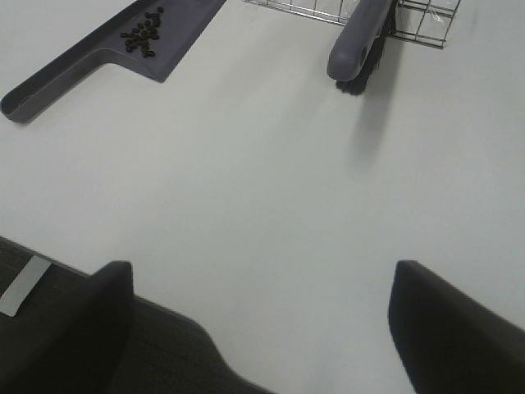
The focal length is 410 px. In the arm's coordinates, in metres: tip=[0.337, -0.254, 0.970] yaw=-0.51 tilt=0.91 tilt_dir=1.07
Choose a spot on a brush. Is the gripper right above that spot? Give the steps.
Brush: at (362, 42)
Where the gripper would land: (258, 380)
Error right in the picture ≈ 0.089 m
Error up in the picture ≈ 0.253 m
Picture right, in the arm's axes = (cos(yaw), sin(yaw)) = (cos(-0.51), sin(-0.51)) = (0.873, -0.488)
Picture up, in the arm's axes = (-sin(yaw), cos(yaw)) = (0.488, 0.873)
Move = error right × picture right + error up × picture up = 0.089 × (0.873, -0.488) + 0.253 × (0.488, 0.873) = (0.201, 0.177) m
New position = tip + move = (0.337, -0.254) + (0.201, 0.177) = (0.538, -0.077) m
Length of the move = √(0.201² + 0.177²) = 0.268 m
Lined up (within 0.02 m)? 0.268 ≥ 0.02, so no
